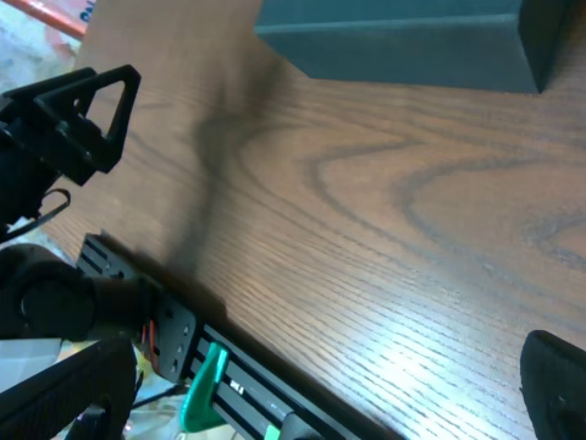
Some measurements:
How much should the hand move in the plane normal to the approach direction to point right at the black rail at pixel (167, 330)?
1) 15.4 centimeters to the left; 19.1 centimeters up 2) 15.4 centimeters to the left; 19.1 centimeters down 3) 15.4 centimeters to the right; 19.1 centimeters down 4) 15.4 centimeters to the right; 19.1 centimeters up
2

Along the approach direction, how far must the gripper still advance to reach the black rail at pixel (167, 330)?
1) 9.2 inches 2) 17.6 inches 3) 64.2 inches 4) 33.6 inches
1

